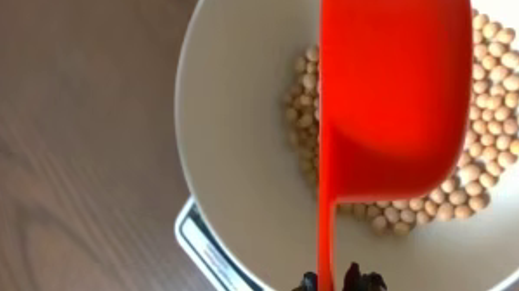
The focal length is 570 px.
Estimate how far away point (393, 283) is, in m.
0.225
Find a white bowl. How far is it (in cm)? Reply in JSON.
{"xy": [459, 260], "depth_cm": 21.7}
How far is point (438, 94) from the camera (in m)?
0.090
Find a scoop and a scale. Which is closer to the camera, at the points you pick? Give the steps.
Scoop: pixel (393, 26), depth ≈ 9.0 cm
Scale: pixel (212, 264), depth ≈ 33.3 cm
Depths: 9.0 < 33.3
Closer: scoop
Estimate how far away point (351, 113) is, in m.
0.088
